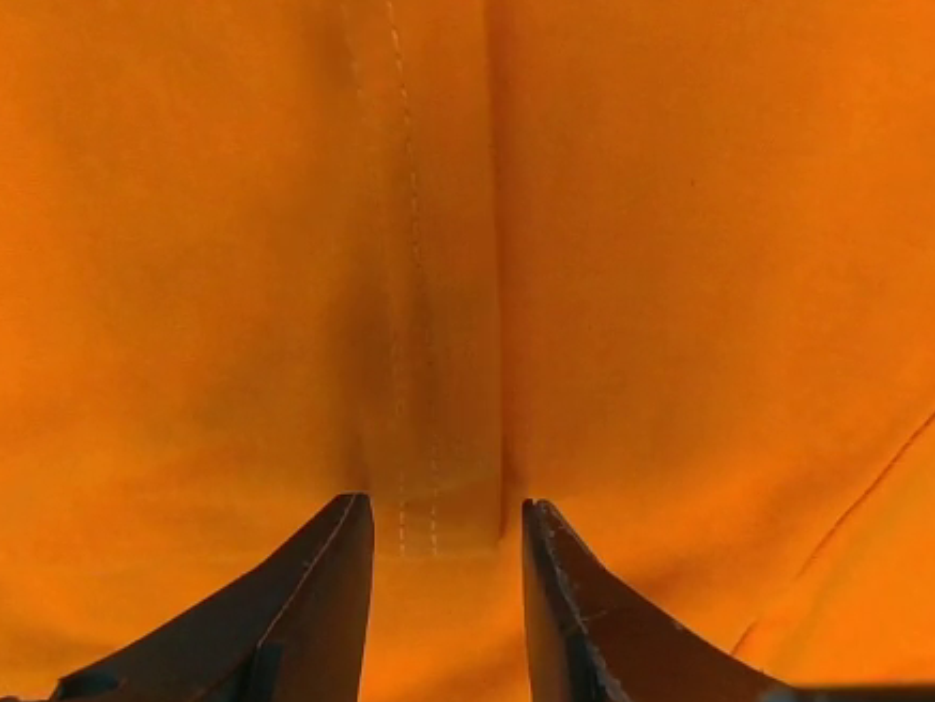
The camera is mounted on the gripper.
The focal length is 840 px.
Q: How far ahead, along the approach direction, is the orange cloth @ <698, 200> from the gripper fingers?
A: About 2.3cm.
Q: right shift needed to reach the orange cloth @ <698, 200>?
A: Yes.
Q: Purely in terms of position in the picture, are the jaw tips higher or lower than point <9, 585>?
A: Higher.
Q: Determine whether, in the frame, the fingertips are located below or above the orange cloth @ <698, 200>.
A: Below.
